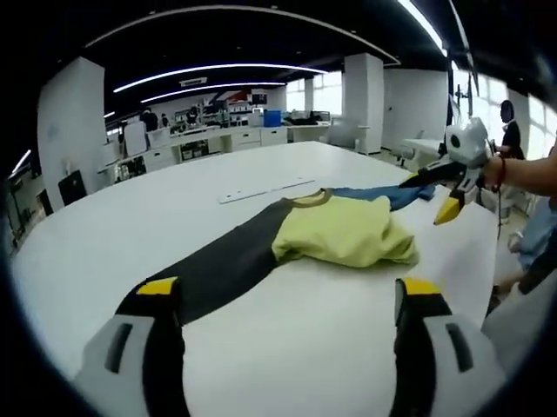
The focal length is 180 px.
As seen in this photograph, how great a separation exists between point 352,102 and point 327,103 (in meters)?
1.448

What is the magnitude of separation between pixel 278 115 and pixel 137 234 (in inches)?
101.76

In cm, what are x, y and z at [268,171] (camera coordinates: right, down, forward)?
(-6.7, -11.6, 65.7)

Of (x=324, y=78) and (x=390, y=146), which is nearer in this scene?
(x=390, y=146)

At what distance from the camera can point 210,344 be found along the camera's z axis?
15.3 centimetres

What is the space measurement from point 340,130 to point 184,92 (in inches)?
225.09

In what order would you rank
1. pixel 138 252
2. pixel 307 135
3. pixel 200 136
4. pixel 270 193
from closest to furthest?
pixel 138 252
pixel 270 193
pixel 200 136
pixel 307 135

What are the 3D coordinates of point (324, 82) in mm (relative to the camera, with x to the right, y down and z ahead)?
(1229, -3992, 5037)

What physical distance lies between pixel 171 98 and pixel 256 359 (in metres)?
7.302

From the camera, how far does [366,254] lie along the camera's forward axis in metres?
0.234

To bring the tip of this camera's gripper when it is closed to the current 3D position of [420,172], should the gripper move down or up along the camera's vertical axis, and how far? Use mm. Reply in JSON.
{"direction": "up", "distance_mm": 110}

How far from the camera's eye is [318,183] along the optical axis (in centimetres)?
54.9

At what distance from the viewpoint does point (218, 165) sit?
2.483ft

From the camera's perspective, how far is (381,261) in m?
0.263

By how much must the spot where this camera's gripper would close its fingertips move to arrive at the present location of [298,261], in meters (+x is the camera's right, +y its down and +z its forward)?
(0.021, 0.041, 0.154)

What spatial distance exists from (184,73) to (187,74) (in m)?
0.194

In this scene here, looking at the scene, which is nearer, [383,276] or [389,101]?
[383,276]

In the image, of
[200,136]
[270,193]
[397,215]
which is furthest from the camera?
[200,136]

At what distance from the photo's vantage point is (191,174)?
2.220 ft

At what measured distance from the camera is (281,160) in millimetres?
787

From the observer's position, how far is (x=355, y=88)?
3647 millimetres

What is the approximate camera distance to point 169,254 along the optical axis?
0.281 metres

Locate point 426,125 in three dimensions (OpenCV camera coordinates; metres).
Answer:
(3.525, -1.967, 3.307)

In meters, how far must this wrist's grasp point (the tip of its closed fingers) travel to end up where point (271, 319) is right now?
0.115

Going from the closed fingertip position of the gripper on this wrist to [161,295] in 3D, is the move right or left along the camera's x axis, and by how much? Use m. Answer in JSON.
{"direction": "left", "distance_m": 0.063}

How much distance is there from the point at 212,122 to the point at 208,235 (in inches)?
231.65

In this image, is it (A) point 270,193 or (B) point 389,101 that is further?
(B) point 389,101
